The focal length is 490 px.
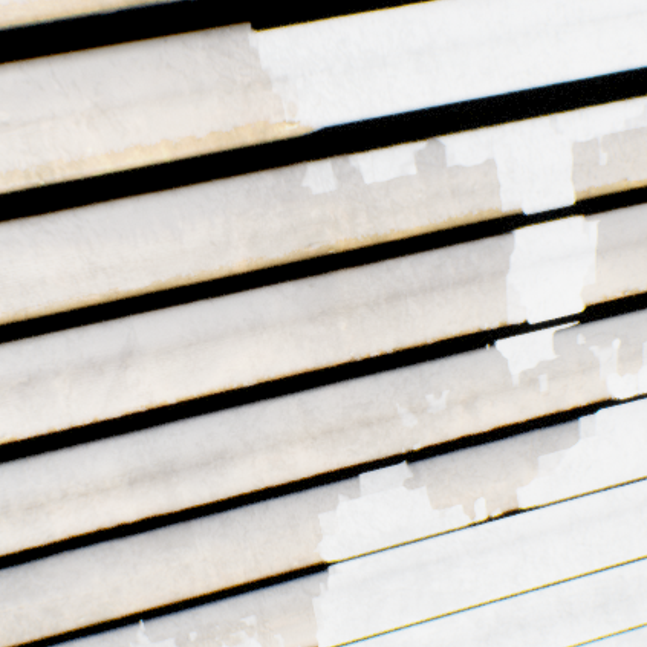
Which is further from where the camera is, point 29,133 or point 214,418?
point 214,418

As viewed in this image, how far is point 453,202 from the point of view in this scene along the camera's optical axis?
1.03m

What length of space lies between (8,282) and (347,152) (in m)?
0.67

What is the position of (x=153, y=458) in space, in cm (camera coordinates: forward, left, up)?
(97, 36, -28)

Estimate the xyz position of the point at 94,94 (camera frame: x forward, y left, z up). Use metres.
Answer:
(0.83, 0.40, 0.39)

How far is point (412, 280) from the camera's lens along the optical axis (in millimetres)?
1040

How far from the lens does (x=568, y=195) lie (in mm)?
1088

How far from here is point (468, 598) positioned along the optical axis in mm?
1248

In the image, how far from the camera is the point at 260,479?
1043mm

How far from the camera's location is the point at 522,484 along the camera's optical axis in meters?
1.21

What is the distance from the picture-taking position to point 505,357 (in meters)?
1.13

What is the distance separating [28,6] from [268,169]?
458 mm

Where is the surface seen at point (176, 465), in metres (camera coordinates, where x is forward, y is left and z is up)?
(0.99, 0.31, -0.30)

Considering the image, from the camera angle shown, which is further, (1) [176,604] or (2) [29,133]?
(1) [176,604]

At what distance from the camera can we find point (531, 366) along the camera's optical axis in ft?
3.78

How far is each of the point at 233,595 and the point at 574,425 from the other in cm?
90

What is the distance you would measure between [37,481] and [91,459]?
0.38 ft

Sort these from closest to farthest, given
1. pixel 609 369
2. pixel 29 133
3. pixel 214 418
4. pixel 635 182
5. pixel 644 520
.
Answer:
pixel 29 133, pixel 214 418, pixel 635 182, pixel 609 369, pixel 644 520

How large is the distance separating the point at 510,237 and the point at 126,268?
0.78 meters

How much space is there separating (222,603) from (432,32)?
1260 millimetres

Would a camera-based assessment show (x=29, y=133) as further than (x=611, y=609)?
No

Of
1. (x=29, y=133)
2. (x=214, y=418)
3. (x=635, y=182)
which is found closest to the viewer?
(x=29, y=133)

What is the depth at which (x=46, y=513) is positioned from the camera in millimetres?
939
